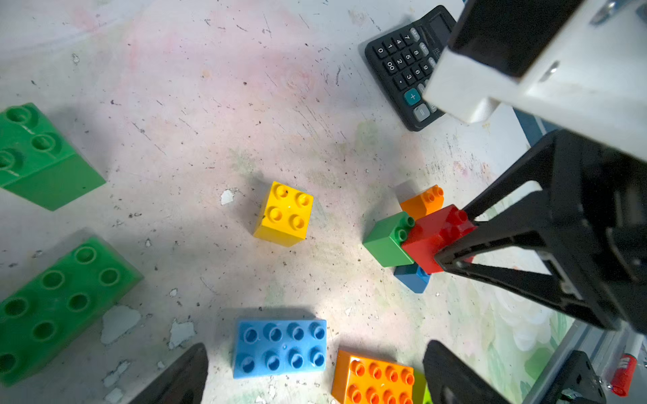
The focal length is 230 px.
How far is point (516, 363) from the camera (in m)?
0.269
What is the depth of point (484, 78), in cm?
8.3
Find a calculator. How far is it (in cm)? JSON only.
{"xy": [403, 55], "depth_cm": 28.3}
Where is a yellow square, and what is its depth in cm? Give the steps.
Location: (284, 217)
Edges: (261, 208), (308, 222)
Size in the image = sqrt((308 - 261)^2 + (222 - 208)^2) = 49 px
True size ≈ 3.3 cm
Distance from the camera = focal length * true size / size in the image = 230 * 3.3 / 49 = 15.5 cm
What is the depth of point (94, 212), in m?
0.145
